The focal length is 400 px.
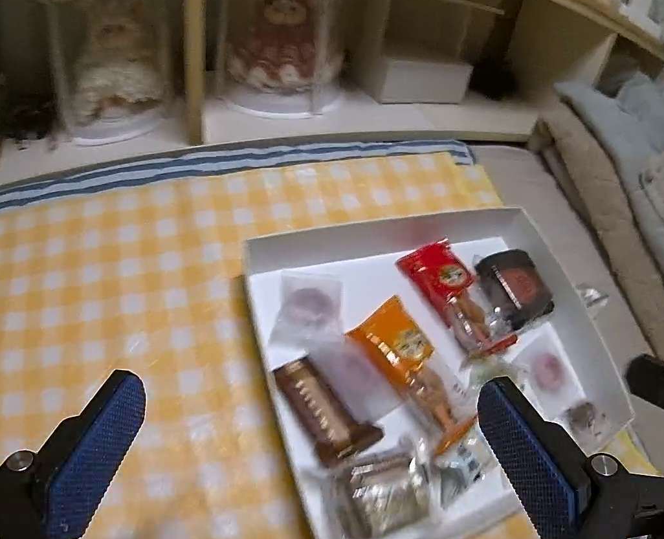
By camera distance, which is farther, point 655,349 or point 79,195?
point 655,349

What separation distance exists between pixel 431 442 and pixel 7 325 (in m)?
0.371

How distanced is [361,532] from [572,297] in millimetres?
312

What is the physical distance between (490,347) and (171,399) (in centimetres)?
27.6

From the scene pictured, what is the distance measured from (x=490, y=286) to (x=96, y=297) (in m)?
0.371

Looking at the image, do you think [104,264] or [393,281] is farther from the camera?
[393,281]

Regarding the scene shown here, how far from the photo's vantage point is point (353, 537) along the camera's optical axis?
249mm

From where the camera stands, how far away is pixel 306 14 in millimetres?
479

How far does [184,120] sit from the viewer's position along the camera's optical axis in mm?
486

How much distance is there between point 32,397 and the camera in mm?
252

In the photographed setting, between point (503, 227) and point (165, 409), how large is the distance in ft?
1.299

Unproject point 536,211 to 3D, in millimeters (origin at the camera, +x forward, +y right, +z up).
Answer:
(554, 301, 83)

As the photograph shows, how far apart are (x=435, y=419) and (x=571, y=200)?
48.0 centimetres

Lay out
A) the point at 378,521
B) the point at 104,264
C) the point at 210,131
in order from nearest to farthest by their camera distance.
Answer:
the point at 378,521 < the point at 104,264 < the point at 210,131

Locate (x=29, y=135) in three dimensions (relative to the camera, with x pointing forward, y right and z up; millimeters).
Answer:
(427, -404, 179)

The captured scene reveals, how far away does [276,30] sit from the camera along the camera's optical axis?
0.494 m

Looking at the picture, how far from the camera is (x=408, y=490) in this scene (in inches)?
10.06

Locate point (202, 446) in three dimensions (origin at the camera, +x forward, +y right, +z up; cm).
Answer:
(27.4, -9.3, -13.0)

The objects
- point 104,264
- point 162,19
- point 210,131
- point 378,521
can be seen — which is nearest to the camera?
point 378,521

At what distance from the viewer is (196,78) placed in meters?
0.388

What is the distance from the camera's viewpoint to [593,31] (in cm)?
55.2

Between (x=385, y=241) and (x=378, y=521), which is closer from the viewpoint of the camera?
(x=378, y=521)

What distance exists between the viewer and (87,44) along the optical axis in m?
0.372
